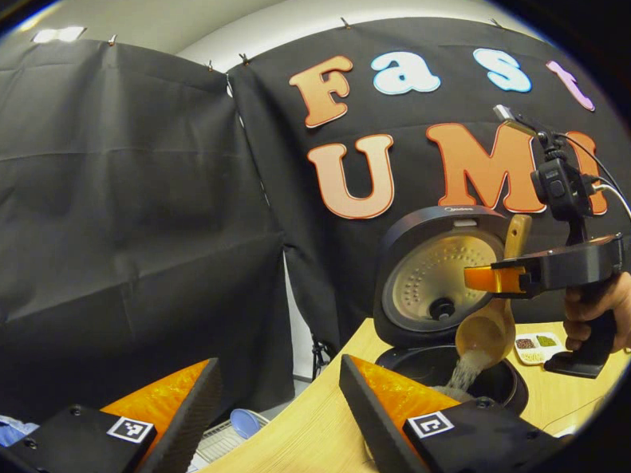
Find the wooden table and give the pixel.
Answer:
[304,458]

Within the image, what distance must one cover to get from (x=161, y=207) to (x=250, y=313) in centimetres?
57.5

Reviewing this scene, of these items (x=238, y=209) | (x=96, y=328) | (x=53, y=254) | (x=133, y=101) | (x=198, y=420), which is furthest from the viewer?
(x=238, y=209)

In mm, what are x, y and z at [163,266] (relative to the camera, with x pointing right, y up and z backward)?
(-396, -84, -583)

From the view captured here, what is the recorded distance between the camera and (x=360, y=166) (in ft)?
2.87

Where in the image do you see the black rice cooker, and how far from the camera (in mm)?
(448, 363), 364 mm

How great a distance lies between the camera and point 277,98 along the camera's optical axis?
984 mm

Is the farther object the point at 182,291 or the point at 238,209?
the point at 238,209

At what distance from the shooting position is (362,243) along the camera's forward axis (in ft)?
3.12

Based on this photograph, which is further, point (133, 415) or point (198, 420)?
point (198, 420)

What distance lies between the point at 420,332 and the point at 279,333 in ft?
3.00

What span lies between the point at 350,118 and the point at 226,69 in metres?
0.81

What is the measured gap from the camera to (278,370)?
1147 mm

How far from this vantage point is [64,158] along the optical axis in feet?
1.14

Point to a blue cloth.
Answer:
(1,427)

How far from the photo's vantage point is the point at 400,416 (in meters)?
0.07

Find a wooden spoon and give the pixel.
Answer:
[483, 332]

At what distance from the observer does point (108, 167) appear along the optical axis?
0.46 meters

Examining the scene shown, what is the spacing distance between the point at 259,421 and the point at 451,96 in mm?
1642

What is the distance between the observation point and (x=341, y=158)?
2.988 ft

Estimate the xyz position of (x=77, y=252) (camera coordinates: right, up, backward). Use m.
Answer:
(-0.508, -0.027, -0.373)
